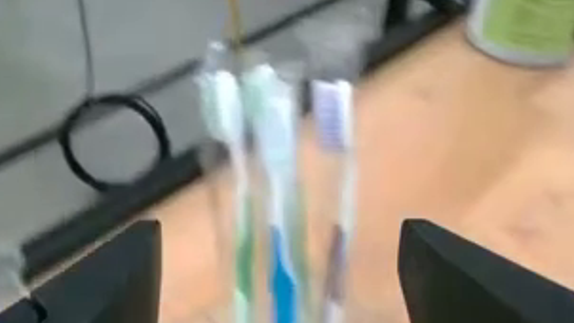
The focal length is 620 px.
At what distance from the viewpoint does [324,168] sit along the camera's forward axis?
266mm

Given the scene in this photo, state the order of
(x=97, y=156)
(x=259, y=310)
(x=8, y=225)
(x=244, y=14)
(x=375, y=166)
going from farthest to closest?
1. (x=244, y=14)
2. (x=97, y=156)
3. (x=8, y=225)
4. (x=375, y=166)
5. (x=259, y=310)

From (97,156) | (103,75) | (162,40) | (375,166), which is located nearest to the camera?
(375,166)

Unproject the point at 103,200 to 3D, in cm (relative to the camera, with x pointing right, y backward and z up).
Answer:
(-12.9, -42.3, -2.7)

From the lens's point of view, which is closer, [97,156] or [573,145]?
[573,145]

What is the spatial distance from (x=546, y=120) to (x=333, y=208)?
353 millimetres

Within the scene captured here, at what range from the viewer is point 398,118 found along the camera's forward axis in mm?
552

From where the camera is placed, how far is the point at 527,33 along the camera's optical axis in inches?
23.97

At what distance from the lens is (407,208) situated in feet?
1.536

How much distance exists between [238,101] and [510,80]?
0.424m

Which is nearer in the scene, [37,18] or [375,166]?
[375,166]

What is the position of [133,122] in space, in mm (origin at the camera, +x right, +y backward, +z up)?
(-478, -1874, 122)

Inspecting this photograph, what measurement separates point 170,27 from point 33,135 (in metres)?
0.784

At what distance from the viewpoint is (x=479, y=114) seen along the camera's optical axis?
566 millimetres

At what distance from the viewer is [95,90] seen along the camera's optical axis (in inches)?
79.59

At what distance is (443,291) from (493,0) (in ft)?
1.896

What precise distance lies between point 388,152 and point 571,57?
0.265 meters

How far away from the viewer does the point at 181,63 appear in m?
2.179

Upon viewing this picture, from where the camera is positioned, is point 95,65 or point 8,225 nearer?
point 8,225

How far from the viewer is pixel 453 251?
0.093 metres

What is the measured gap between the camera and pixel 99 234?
412 mm

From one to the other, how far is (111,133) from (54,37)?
2.306 ft

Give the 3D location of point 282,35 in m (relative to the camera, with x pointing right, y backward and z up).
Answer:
(-0.024, -2.365, 0.488)
